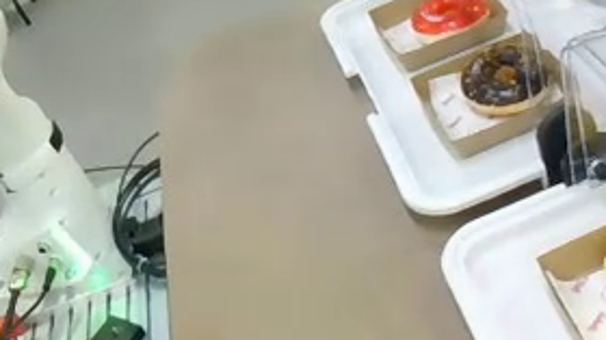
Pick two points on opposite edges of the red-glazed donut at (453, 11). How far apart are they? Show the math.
True span ≈ 8.8 cm
Opposite edges: (416, 12), (488, 12)
Span in the image = 488 - 416 = 72 px
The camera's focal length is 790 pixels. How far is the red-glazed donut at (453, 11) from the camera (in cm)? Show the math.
Depth = focal length × true span / span in the image = 790 × 8.8 / 72 = 96.6 cm
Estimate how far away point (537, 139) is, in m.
0.661
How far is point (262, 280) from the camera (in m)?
0.738
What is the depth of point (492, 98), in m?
0.772
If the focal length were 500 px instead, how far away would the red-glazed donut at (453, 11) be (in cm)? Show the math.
Depth = focal length × true span / span in the image = 500 × 8.8 / 72 = 61.1 cm
